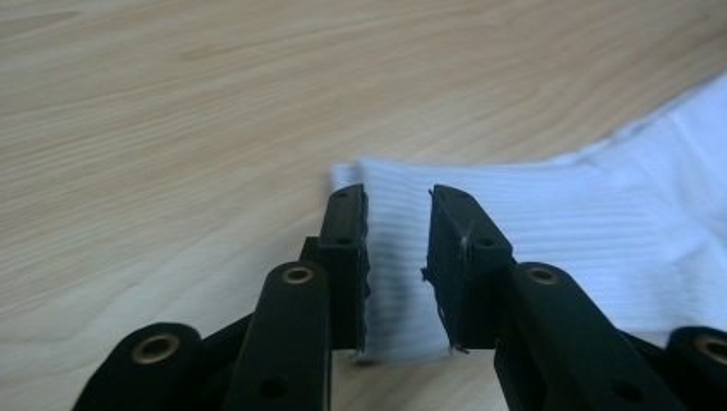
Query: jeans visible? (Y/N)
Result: N.
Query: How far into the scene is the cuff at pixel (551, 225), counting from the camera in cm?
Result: 15.0 centimeters.
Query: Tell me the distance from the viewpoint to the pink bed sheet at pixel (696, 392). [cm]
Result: No pink bed sheet in this image.
